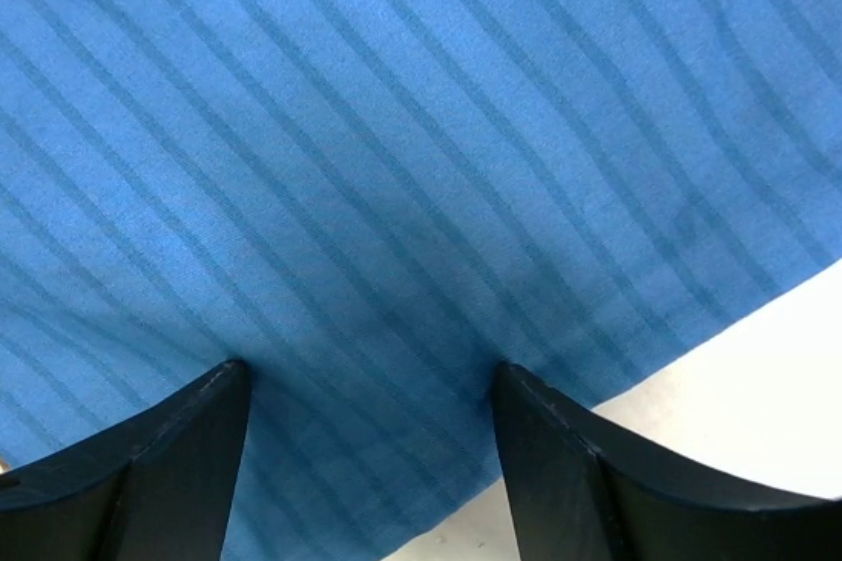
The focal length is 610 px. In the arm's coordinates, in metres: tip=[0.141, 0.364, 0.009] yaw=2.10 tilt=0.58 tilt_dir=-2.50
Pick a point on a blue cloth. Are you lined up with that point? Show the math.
Blue cloth: at (342, 155)
Spot straight below the gripper: (367, 374)
Gap right in the picture ≈ -0.004 m
Gap up in the picture ≈ 0.053 m
Picture right, in the arm's axes = (cos(yaw), sin(yaw)) = (cos(2.10), sin(2.10)) = (-0.505, 0.863)
Picture up, in the arm's axes = (-sin(yaw), cos(yaw)) = (-0.863, -0.505)
Move = gap right * picture right + gap up * picture up = -0.004 * (-0.505, 0.863) + 0.053 * (-0.863, -0.505) = (-0.044, -0.030) m
New position = tip + move = (0.141, 0.364) + (-0.044, -0.030) = (0.097, 0.334) m
Distance to move = sqrt((-0.044)^2 + (-0.030)^2) = 0.053 m
Lined up (within 0.02 m)? 0.053 >= 0.02, so no
